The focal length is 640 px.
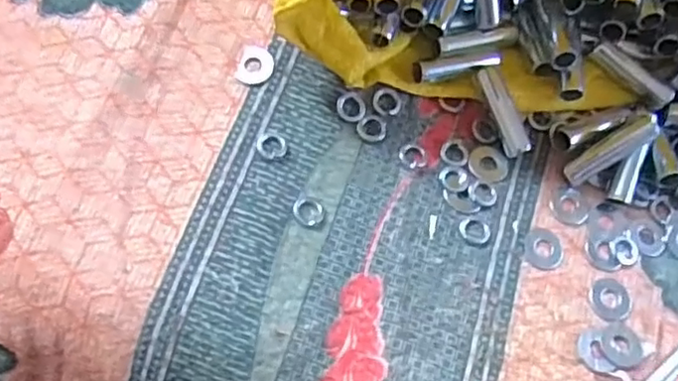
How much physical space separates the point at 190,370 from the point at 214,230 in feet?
0.187

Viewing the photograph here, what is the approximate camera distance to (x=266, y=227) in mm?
269

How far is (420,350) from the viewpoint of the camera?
10.29 inches

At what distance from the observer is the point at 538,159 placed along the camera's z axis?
1.014 ft

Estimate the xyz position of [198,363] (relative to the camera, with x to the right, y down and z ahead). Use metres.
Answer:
(-0.056, 0.069, 0.250)

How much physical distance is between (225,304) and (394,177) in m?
0.094

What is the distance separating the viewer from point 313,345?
25.6cm

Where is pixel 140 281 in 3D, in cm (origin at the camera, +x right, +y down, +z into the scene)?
(-7.8, 3.6, 24.9)

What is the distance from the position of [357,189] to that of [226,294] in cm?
7.4

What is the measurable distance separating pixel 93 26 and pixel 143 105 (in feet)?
0.154

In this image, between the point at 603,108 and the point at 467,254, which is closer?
the point at 467,254

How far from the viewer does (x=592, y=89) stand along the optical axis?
1.032 ft

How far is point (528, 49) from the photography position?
1.033 ft

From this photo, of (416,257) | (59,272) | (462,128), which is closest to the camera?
(59,272)

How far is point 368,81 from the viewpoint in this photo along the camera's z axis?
0.979 feet

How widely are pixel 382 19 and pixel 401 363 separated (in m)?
0.150

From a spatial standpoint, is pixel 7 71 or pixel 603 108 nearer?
pixel 7 71

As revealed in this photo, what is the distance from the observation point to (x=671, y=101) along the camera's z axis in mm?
310

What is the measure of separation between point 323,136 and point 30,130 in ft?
0.411

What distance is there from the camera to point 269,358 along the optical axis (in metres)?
0.251

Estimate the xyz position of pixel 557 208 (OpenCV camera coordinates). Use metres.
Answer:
(0.100, 0.009, 0.301)

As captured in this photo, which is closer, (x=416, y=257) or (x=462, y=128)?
(x=416, y=257)

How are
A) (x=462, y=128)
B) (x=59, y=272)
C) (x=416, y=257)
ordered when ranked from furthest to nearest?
(x=462, y=128) → (x=416, y=257) → (x=59, y=272)
